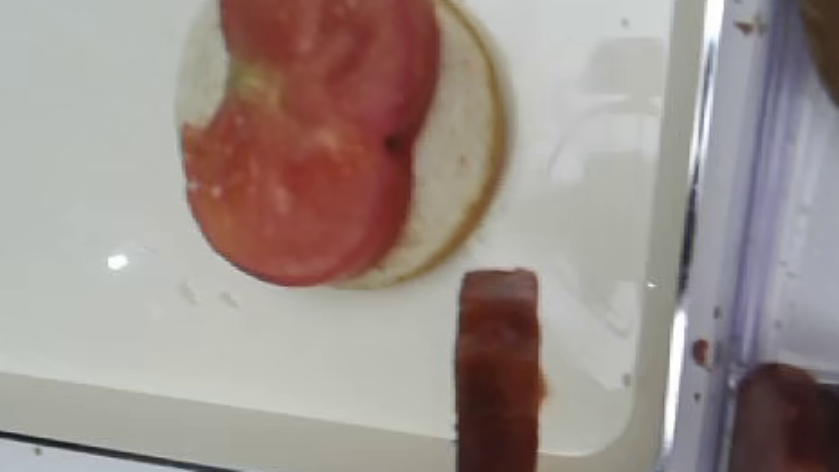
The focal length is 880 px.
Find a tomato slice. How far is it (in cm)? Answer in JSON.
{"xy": [303, 204], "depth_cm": 22.5}
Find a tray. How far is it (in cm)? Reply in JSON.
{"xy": [83, 321], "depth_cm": 27.5}
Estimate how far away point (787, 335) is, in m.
0.23
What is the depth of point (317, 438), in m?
0.26
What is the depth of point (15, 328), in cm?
28.2
